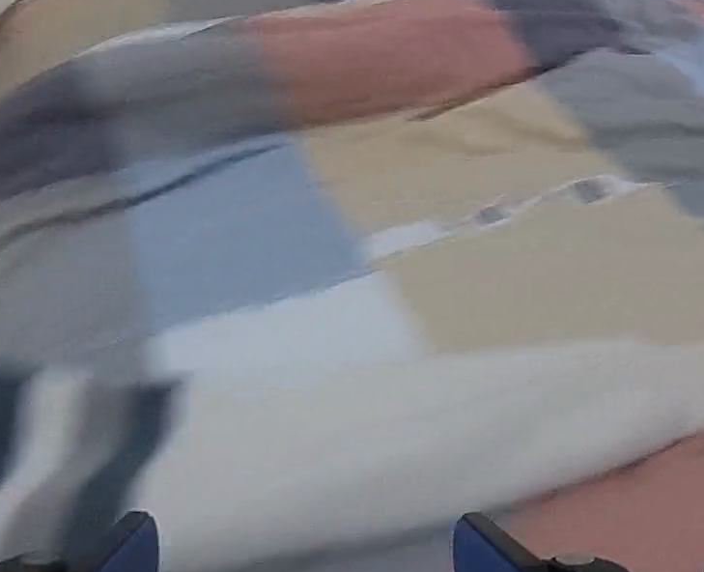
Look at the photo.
I'd like the distance from the camera to the patchwork quilt at (x=585, y=222). (Unit: cm) Answer: 49.5cm
Which has the larger depth value, point (x=13, y=381) or point (x=311, y=449)? Answer: point (x=13, y=381)
Can you tell me whether point (x=295, y=557) or point (x=266, y=138) is closer to the camera? Answer: point (x=295, y=557)
Need to know the nearer one: point (x=539, y=260) or point (x=318, y=442). Answer: point (x=318, y=442)
